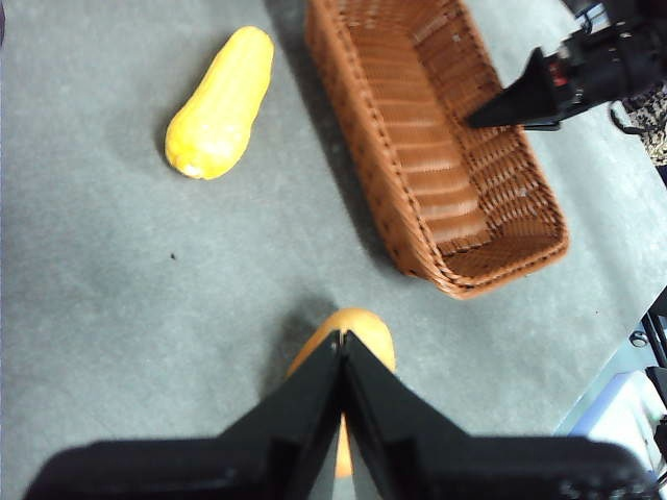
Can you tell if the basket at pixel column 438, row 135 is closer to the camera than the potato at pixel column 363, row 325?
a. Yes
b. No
b
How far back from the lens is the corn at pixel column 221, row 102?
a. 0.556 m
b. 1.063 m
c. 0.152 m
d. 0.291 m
d
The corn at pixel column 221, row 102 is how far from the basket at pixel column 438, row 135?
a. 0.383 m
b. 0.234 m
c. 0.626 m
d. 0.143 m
b
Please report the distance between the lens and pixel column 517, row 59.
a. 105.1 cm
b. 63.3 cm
b
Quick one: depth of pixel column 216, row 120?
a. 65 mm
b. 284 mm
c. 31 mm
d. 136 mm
b
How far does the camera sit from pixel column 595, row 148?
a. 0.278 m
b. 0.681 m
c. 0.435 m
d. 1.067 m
b
